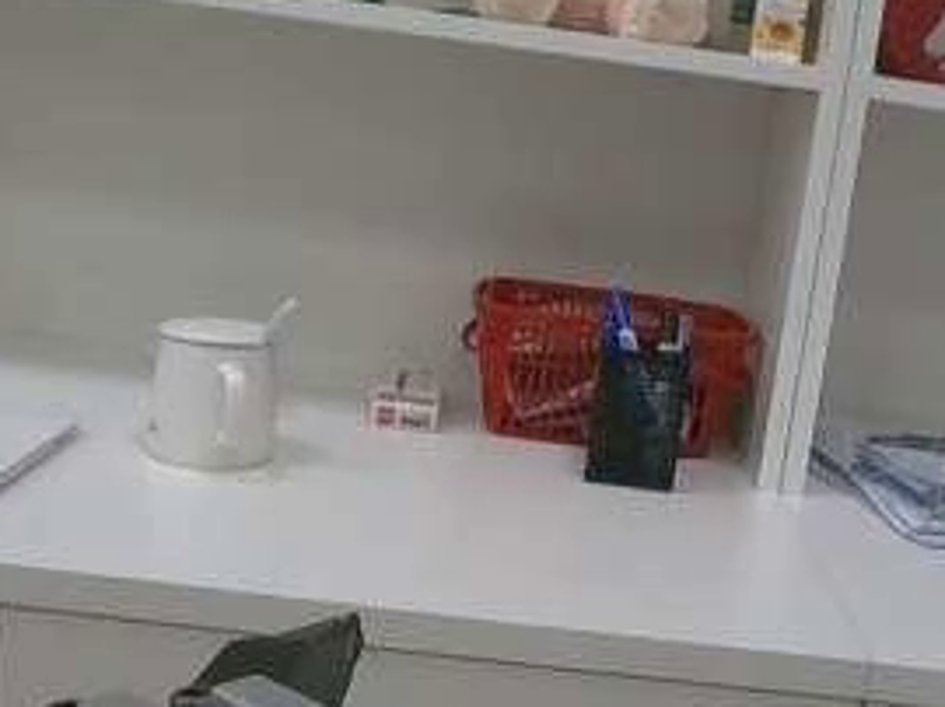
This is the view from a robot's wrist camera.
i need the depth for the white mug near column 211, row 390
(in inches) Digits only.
38.0
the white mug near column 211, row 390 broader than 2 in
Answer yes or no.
yes
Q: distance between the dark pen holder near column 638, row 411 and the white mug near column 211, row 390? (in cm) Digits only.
32.4
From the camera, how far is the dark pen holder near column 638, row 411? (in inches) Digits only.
42.4
